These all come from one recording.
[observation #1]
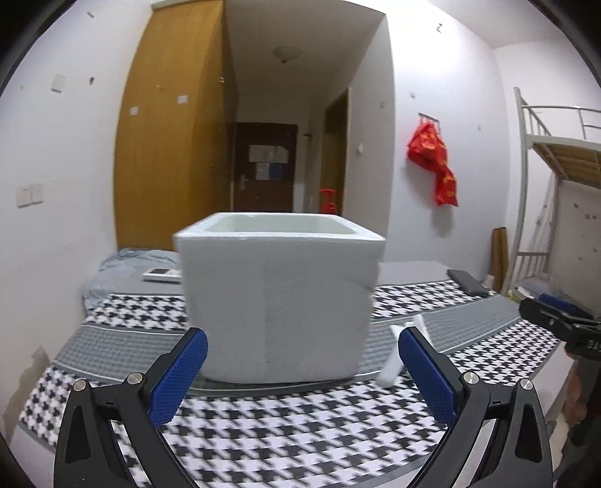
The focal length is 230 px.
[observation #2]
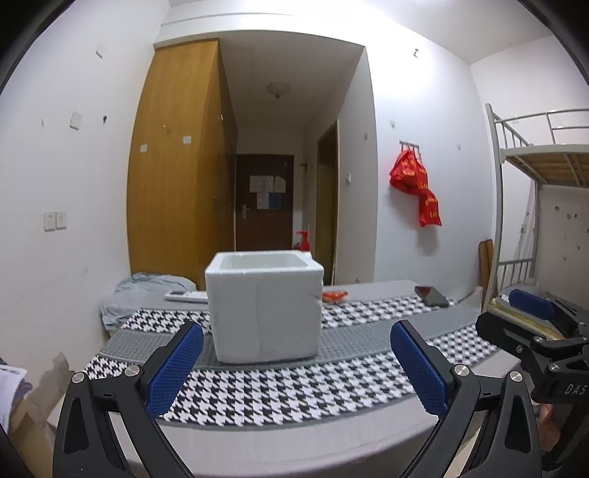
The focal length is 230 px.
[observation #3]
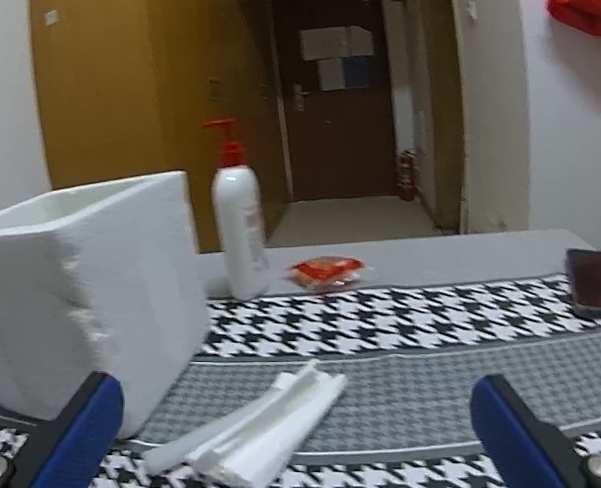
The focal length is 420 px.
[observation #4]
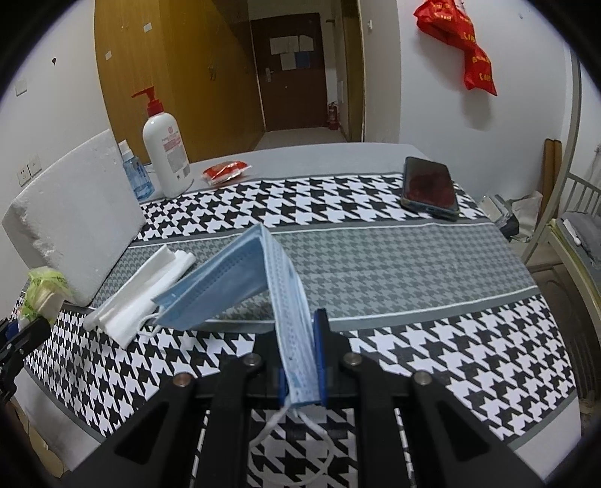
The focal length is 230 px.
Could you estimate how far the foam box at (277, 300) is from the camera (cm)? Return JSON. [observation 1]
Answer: {"estimate_cm": 19.3}
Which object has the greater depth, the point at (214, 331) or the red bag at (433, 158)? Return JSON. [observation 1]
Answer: {"estimate": "red bag at (433, 158)"}
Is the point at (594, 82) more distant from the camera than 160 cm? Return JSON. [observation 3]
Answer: {"estimate": false}
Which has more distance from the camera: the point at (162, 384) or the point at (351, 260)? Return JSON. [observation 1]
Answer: {"estimate": "point at (351, 260)"}
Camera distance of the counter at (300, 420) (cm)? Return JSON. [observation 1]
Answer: {"estimate_cm": 18.3}
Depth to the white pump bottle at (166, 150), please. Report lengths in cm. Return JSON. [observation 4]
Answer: {"estimate_cm": 28.9}
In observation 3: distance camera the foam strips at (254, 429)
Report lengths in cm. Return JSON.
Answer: {"estimate_cm": 24.4}
